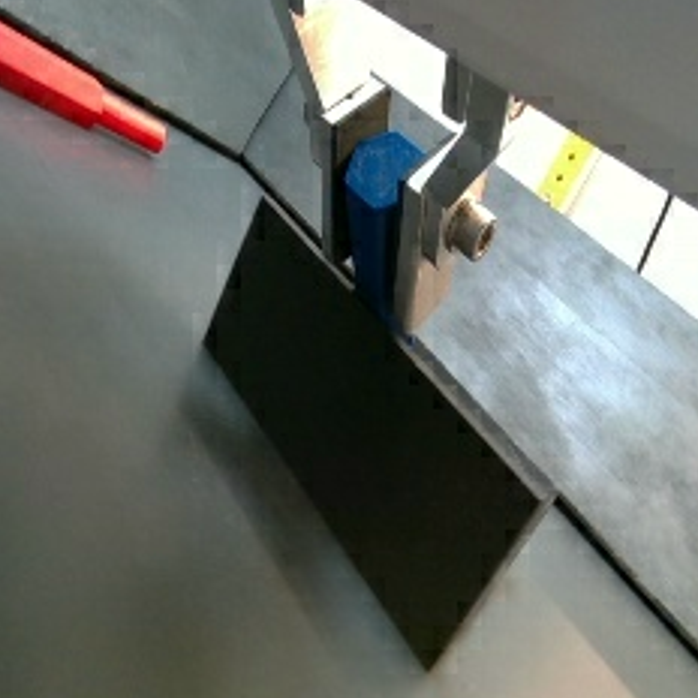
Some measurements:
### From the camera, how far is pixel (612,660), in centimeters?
20.5 cm.

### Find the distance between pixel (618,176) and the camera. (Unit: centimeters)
51.4 cm.

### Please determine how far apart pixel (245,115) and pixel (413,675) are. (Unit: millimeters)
475 mm.

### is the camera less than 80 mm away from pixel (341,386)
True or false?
False.

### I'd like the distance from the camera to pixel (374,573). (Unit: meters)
0.138 m.

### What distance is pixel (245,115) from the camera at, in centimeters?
50.6 cm.

